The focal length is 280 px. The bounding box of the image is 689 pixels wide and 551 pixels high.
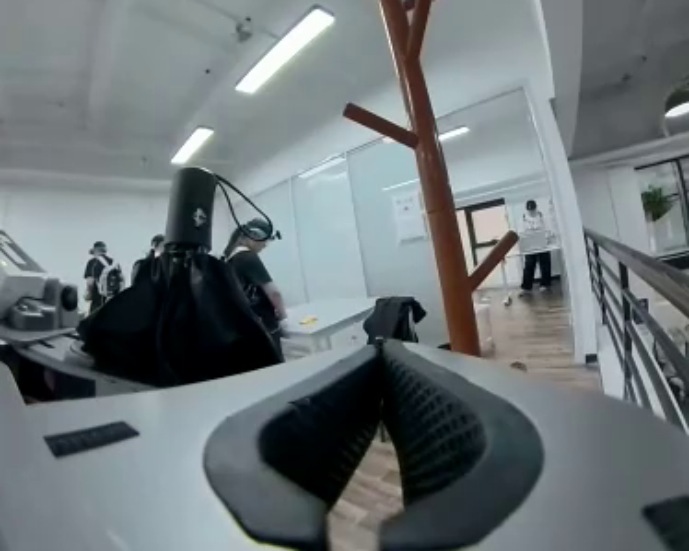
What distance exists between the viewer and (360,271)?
3.248 metres

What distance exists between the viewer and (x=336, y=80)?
3017 mm

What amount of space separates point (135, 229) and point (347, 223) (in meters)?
3.820

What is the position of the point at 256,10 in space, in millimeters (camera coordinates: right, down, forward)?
(-984, -2530, 1942)

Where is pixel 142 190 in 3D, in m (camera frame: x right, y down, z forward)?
(-3.649, -1.316, 4.355)

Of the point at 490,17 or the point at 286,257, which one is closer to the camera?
the point at 490,17

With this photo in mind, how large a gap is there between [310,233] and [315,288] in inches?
29.34

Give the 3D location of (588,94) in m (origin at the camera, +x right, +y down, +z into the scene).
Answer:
(4.134, -2.860, 2.955)

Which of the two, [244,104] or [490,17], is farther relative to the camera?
[244,104]

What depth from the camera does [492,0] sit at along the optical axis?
155.6cm

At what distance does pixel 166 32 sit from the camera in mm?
2031

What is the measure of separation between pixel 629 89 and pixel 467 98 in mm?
3709

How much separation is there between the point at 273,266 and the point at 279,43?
10.676 feet

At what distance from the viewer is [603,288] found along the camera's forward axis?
2.015 meters

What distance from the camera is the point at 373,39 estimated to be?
2.349 meters

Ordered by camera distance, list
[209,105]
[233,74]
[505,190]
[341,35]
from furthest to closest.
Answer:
[505,190]
[209,105]
[233,74]
[341,35]

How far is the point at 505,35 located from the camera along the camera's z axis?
1.637m

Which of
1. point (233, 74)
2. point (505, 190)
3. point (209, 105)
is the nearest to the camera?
point (233, 74)

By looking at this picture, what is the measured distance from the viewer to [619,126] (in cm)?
279.6

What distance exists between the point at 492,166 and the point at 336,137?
10.303ft

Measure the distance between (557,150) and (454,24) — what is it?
1672 millimetres

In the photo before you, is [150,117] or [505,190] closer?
[150,117]

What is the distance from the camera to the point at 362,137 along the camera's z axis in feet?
9.598
